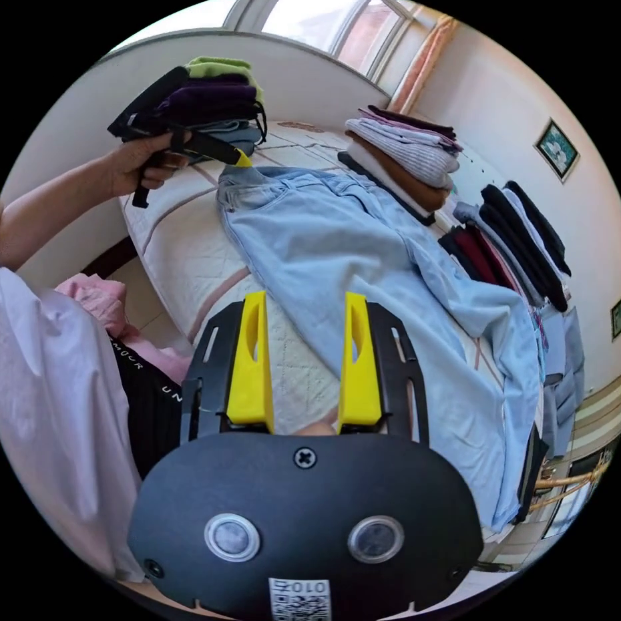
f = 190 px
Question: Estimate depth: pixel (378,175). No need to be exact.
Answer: 0.49 m

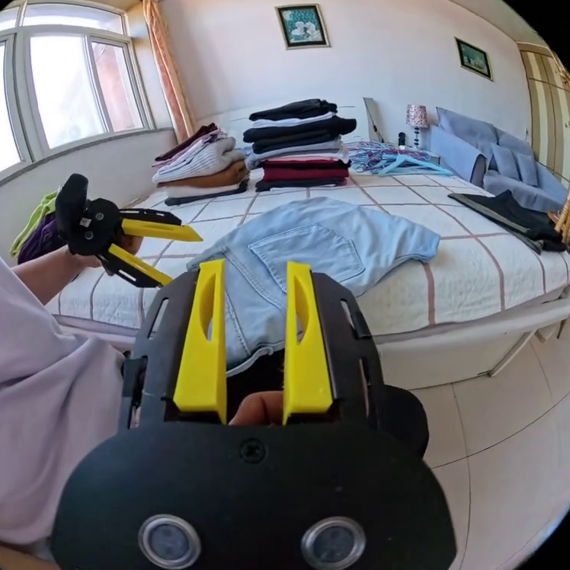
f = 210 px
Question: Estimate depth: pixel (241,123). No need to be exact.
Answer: 2.08 m

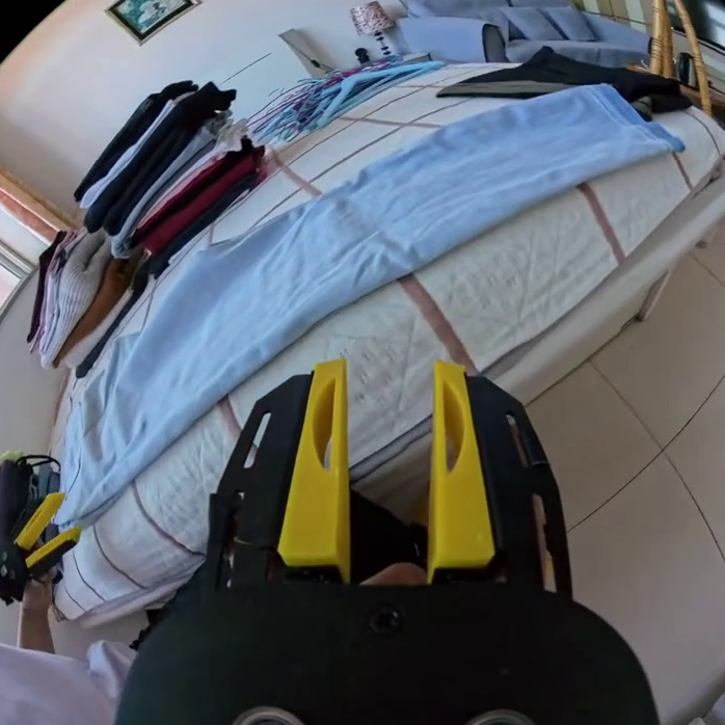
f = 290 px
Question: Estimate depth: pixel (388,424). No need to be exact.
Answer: 0.26 m

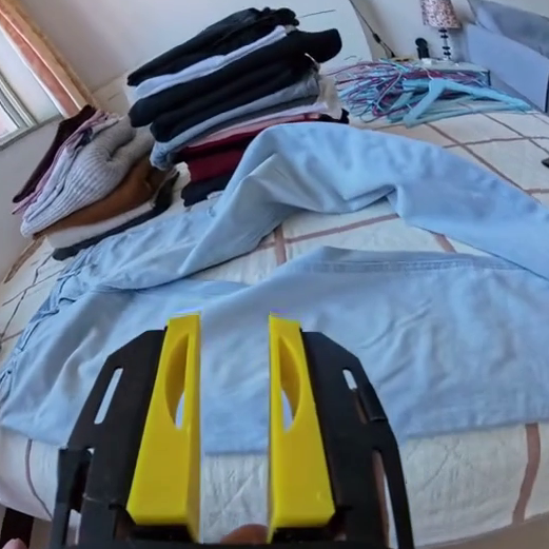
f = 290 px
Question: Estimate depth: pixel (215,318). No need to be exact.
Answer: 0.31 m

